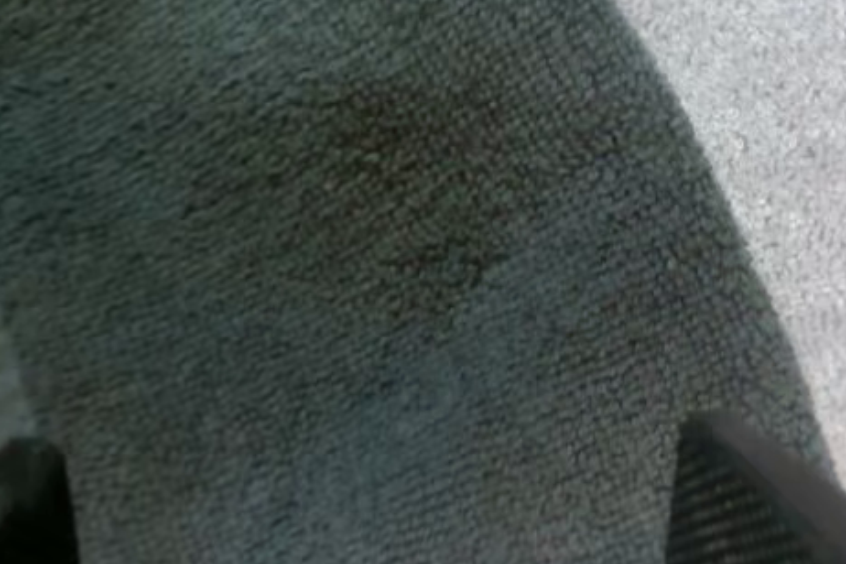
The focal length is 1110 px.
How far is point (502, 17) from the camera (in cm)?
17.8
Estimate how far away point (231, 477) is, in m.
0.187
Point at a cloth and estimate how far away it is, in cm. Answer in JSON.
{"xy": [292, 167], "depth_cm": 18.5}
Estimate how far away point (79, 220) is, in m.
0.187
